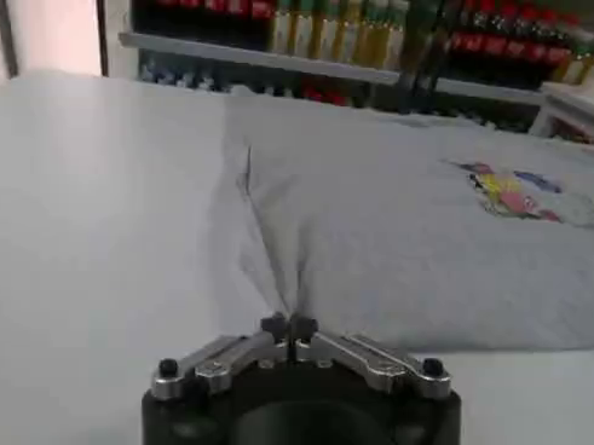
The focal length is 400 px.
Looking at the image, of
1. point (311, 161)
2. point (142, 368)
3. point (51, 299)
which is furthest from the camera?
point (311, 161)

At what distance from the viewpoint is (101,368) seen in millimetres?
187

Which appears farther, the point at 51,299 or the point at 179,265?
the point at 179,265

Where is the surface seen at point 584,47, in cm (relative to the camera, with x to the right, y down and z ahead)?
(92.9, -56.7, 137.8)

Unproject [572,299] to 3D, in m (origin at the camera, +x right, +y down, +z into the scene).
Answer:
(0.202, 0.057, 0.309)

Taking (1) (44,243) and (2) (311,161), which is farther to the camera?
(2) (311,161)

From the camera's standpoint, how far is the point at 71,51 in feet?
5.72

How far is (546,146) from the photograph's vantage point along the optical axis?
2.097 ft

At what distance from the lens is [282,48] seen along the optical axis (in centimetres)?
126.6

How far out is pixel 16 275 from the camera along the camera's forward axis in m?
0.23

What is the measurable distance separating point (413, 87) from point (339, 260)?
112.5 centimetres

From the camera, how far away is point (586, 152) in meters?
0.65

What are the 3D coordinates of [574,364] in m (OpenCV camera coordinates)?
(0.169, 0.087, 0.256)

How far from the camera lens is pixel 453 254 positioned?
1.092 feet

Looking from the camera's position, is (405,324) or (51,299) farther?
(405,324)

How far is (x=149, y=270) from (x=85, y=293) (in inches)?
1.61

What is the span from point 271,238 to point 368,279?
7.6cm

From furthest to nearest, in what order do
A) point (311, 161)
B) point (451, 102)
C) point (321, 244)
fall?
point (451, 102), point (311, 161), point (321, 244)

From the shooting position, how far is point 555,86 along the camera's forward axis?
121.5 cm

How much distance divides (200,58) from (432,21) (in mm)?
781

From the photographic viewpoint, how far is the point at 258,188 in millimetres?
365

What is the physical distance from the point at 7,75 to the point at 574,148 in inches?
84.47

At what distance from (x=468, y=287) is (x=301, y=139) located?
10.61 inches
